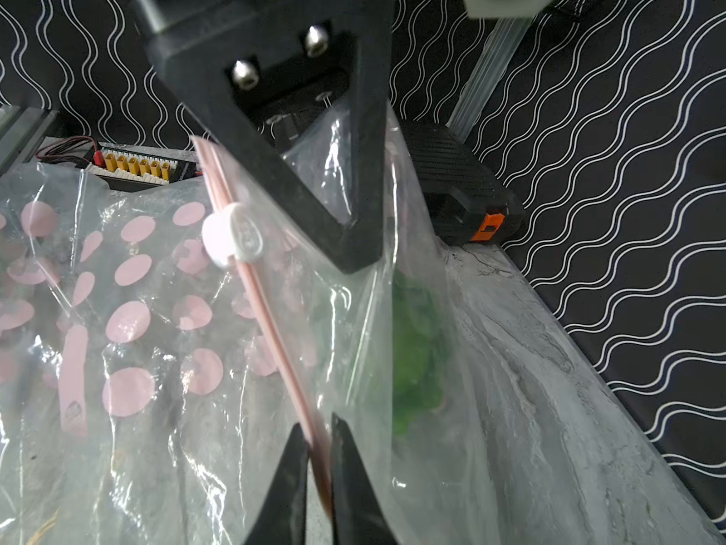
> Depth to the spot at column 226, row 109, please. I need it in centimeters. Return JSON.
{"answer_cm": 7.8}
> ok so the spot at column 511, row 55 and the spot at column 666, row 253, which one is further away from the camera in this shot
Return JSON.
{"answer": "spot at column 511, row 55"}
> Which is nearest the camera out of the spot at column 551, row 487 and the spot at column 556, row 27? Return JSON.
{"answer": "spot at column 551, row 487"}
